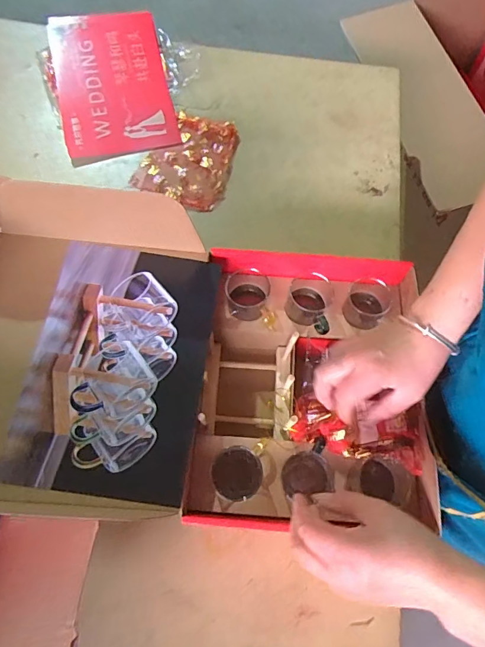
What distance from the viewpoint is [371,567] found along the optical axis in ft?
1.094

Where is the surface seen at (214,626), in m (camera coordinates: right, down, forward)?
(-0.033, 0.360, 0.504)

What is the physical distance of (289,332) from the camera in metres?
0.584

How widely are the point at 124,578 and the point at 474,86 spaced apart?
1.553m

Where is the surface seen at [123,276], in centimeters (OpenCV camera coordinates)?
(-15.2, -6.0, 54.3)

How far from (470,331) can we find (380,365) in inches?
3.93

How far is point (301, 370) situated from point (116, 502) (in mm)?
267

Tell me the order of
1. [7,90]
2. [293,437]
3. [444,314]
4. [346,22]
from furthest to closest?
1. [346,22]
2. [7,90]
3. [293,437]
4. [444,314]

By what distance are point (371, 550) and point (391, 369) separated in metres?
0.163

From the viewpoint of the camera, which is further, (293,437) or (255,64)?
(255,64)

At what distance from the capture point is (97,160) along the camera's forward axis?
75.3 cm

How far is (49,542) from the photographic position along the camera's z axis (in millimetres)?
448

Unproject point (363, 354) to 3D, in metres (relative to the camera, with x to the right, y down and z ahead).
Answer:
(0.121, 0.031, 0.424)

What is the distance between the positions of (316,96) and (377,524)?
0.797 meters

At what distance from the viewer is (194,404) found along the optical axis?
2.158 ft

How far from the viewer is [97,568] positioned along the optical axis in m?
0.517

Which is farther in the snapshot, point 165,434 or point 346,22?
point 346,22

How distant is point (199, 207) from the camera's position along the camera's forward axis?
728 mm

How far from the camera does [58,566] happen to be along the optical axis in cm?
44.4

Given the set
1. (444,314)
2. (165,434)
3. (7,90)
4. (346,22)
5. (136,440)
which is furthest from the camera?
(346,22)

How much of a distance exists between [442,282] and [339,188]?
39.0cm

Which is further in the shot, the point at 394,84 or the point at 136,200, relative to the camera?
the point at 394,84

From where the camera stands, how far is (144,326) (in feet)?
1.719
